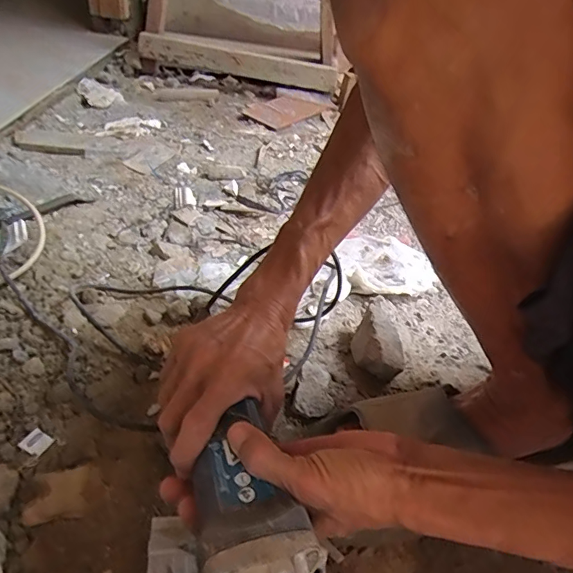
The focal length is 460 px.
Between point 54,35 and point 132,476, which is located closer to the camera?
point 132,476

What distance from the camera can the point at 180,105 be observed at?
1292 millimetres

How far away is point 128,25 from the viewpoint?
1744mm

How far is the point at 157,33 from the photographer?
143.6 centimetres

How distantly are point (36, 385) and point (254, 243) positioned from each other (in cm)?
39.4

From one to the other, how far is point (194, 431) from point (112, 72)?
1.44 meters

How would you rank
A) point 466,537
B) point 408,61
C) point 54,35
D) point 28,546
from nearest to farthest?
point 408,61, point 466,537, point 28,546, point 54,35

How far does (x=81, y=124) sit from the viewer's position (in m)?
1.12

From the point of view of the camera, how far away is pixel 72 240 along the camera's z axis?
68.6 cm

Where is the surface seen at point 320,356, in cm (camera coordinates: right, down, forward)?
(4.2, 8.6, 56.1)

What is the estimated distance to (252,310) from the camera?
0.41m

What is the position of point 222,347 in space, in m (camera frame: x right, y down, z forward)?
(-0.051, 0.049, 0.366)

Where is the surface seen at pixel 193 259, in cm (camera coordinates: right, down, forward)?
(-13.8, -3.9, 68.7)

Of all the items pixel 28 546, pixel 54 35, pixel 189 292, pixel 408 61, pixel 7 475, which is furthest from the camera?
pixel 54 35

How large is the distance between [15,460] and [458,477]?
14.69 inches

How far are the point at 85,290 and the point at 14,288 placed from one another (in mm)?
85

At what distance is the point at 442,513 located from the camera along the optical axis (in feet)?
0.93

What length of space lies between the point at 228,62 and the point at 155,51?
0.26 metres

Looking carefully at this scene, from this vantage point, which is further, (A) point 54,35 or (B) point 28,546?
(A) point 54,35

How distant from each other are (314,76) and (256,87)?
19.5 cm

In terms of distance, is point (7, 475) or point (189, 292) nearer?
point (7, 475)

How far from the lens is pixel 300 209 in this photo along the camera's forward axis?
44.9 centimetres

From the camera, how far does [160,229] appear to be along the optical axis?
750mm
